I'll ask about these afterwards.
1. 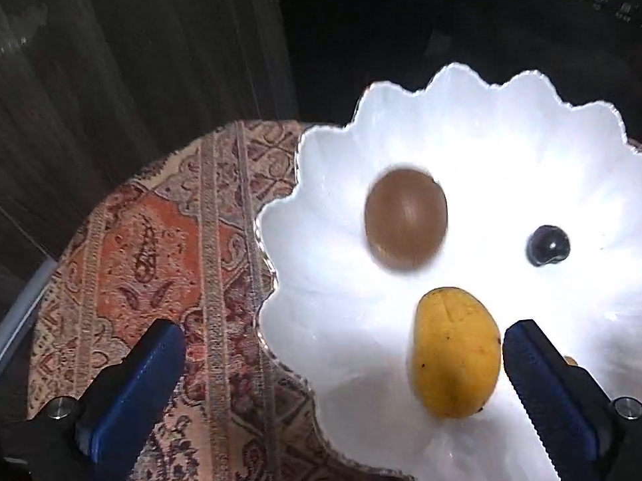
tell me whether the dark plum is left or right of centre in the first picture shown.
Right.
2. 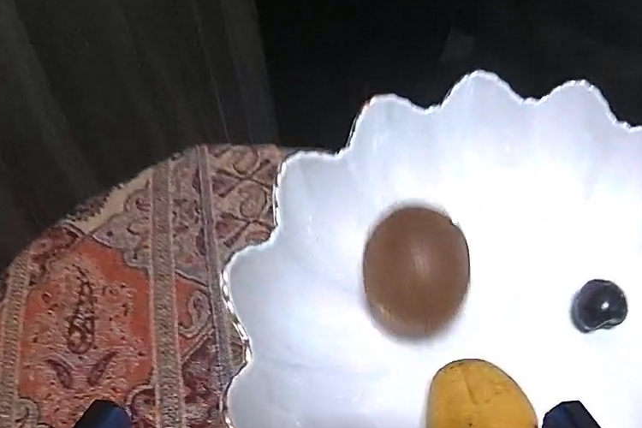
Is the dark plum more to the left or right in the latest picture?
Right.
